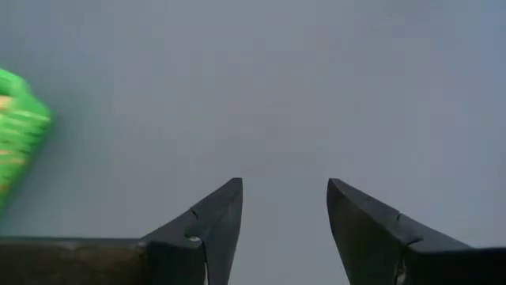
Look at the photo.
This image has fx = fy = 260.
The approach-axis offset between the TCP and the green basket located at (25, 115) is 7.6 centimetres.
The up/down move of the end effector in its own frame that lines it up with the green basket is 1.5 centimetres up.
With respect to the fingers, the green basket is located on the left.
